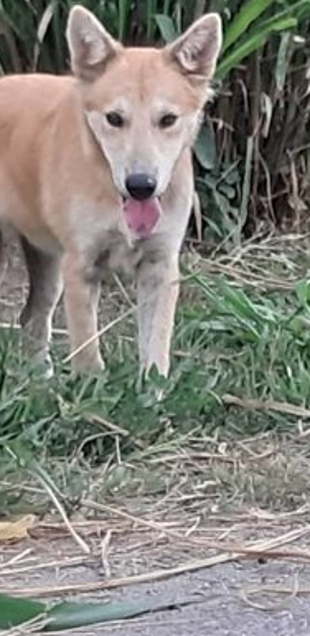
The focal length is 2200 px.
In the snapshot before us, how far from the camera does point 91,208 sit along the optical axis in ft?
20.8

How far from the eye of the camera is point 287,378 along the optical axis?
6.00 m

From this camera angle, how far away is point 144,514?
5064mm

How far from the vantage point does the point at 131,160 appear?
6.04 meters

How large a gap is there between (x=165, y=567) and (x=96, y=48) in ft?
6.85

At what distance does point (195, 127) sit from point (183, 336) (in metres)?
0.63

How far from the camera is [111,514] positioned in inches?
198

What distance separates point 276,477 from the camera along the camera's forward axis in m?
5.28

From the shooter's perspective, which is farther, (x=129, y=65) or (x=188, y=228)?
(x=188, y=228)

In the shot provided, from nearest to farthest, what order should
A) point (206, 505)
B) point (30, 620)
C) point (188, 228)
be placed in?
point (30, 620) → point (206, 505) → point (188, 228)

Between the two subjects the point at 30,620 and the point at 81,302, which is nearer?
the point at 30,620

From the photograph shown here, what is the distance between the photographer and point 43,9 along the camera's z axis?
7488 mm

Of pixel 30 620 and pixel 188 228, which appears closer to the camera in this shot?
pixel 30 620

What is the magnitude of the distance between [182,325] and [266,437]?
997mm

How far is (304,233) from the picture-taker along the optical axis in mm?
8082

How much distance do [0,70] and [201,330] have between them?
5.06 feet

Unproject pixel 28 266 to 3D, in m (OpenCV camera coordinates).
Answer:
(-0.42, -0.17, 7.23)

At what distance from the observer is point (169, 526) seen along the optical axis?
4.95 metres

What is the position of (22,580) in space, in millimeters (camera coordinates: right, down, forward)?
(-273, 541, 4523)

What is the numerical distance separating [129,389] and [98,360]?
413 millimetres

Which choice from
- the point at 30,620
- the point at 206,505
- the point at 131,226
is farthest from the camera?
the point at 131,226

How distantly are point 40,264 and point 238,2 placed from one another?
4.00 feet

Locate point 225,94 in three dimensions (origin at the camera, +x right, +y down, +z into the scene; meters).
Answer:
(0.25, -0.79, 7.77)
